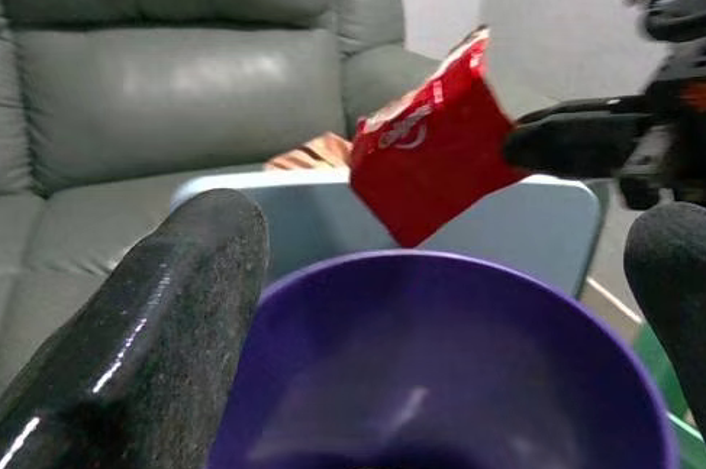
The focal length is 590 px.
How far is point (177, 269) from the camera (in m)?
0.069
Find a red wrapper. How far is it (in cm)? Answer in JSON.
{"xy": [425, 155], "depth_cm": 31.5}
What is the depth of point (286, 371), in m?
0.463
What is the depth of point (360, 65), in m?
1.083
